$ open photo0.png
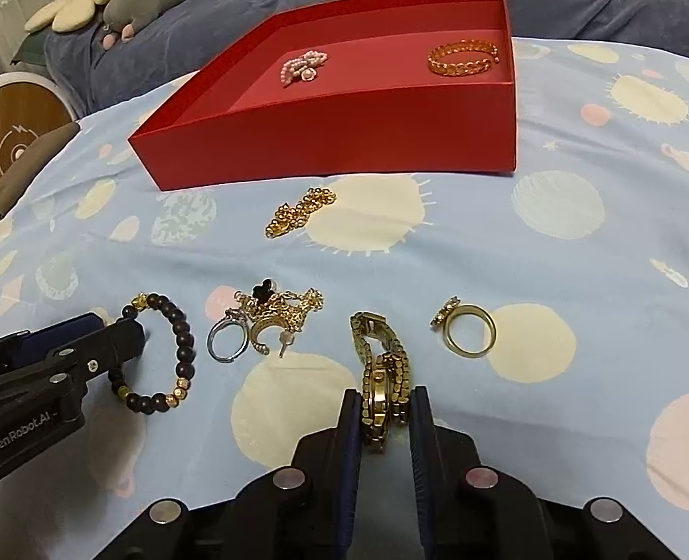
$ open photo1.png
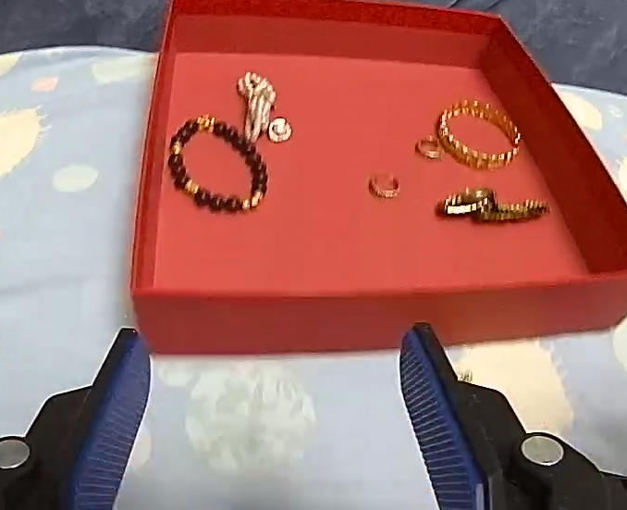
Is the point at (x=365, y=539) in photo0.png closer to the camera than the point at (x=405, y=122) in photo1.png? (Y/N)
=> Y
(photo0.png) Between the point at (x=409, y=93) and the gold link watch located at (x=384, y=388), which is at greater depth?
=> the point at (x=409, y=93)
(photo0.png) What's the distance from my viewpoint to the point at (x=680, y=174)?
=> 160 millimeters
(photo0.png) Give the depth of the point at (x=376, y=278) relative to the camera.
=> 171 millimeters
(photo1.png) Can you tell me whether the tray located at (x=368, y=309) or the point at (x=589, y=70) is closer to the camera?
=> the tray located at (x=368, y=309)
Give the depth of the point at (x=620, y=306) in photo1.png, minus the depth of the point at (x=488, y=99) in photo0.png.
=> 98 millimeters
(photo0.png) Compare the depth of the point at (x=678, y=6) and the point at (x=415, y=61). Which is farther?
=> the point at (x=678, y=6)
